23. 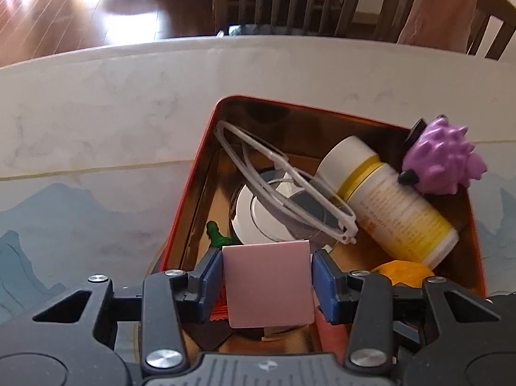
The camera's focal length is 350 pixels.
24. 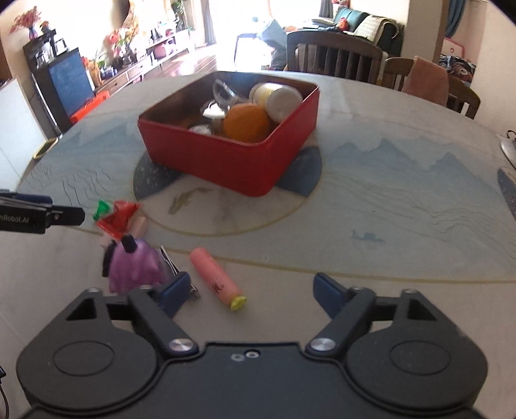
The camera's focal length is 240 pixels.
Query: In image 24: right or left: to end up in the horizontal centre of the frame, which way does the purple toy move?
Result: right
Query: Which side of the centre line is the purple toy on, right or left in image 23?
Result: right
